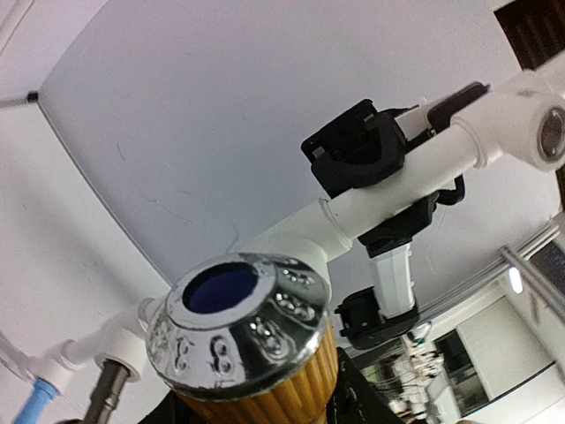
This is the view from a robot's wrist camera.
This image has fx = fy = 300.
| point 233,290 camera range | 67mm |
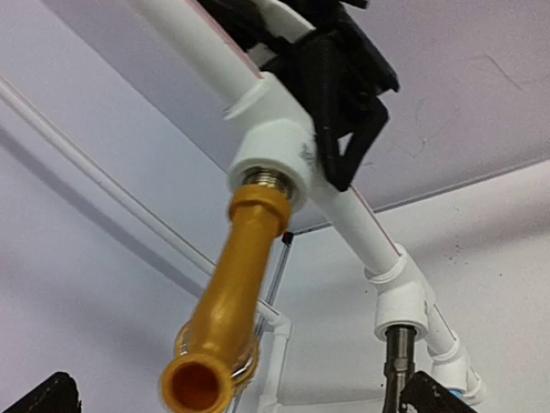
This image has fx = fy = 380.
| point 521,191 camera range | 561mm |
